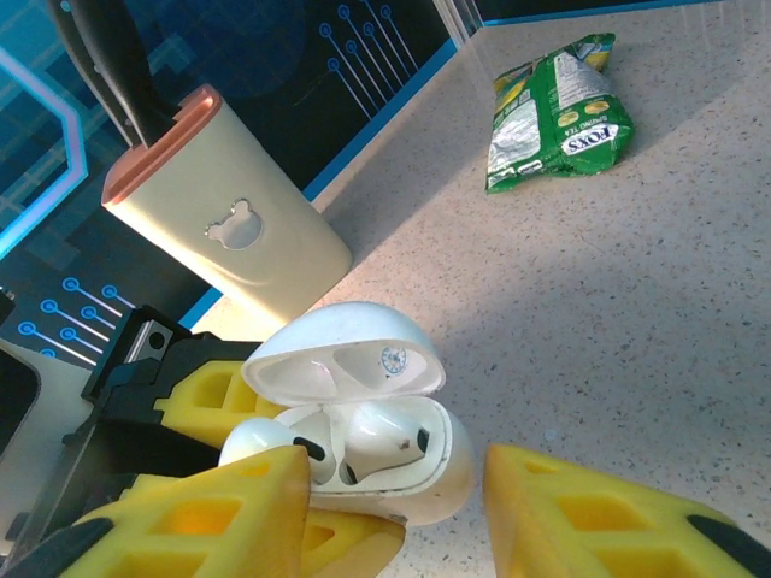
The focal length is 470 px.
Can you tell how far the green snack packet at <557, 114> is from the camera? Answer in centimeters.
around 40.8 centimetres
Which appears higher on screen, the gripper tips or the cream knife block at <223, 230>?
the cream knife block at <223, 230>
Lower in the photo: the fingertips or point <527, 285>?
the fingertips
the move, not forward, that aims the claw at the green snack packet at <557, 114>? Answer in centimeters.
right 14.5 centimetres / up 3.1 centimetres
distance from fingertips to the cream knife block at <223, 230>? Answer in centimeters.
around 36.2 centimetres
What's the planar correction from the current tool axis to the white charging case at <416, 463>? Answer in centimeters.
right 0.4 centimetres / up 0.5 centimetres
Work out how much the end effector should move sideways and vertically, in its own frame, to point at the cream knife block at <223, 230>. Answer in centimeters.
left 14.6 centimetres / down 6.1 centimetres
